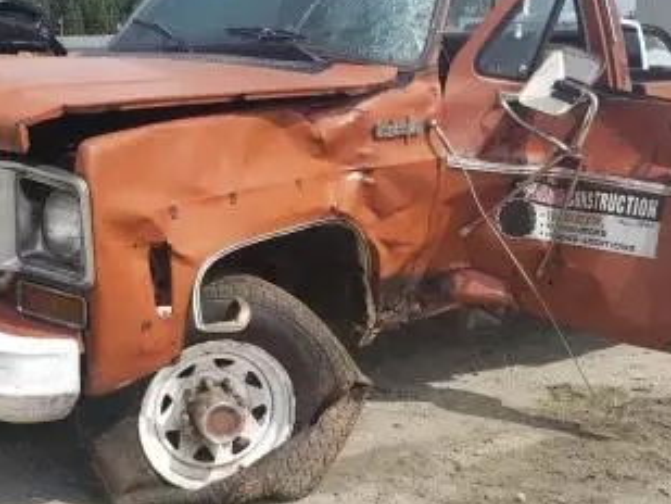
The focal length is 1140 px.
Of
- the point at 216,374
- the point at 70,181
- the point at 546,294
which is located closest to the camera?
the point at 70,181

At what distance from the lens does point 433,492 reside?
4204 millimetres

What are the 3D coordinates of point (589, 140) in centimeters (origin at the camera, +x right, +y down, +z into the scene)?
(105, -46, 473)

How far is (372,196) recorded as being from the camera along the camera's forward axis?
4.29 m

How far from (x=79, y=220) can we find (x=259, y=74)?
0.98 metres

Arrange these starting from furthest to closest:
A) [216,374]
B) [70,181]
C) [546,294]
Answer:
[546,294]
[216,374]
[70,181]

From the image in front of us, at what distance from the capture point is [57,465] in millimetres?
4391

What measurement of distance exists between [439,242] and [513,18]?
1009mm

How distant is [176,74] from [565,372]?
9.31 feet

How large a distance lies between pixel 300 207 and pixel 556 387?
6.98 feet

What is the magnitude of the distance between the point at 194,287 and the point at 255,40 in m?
1.45

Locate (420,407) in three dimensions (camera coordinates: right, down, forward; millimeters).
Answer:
(388, 711, 5205)

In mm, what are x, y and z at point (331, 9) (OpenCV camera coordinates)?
(-17, -997, 4763)

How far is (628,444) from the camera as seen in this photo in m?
4.76

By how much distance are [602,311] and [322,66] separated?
5.01ft

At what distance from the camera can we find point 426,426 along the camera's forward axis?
4.94 metres

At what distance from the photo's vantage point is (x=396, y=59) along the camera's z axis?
4528mm

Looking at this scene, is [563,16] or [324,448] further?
[563,16]

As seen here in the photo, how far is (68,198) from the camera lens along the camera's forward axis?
3.44 m

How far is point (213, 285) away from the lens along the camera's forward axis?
396 centimetres

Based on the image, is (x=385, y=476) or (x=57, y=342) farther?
(x=385, y=476)

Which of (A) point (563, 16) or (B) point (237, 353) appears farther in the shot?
(A) point (563, 16)

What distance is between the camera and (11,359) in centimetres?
337
